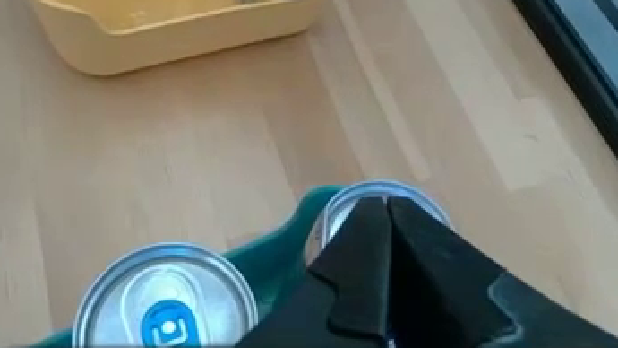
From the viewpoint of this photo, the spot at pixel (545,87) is 437 mm away.
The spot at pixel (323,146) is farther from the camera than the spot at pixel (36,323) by 79 mm.
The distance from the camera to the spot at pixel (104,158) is 344 mm.
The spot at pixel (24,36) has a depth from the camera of 373 mm.
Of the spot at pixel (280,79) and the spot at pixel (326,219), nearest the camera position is the spot at pixel (326,219).
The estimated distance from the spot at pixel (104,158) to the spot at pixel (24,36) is 105 mm.
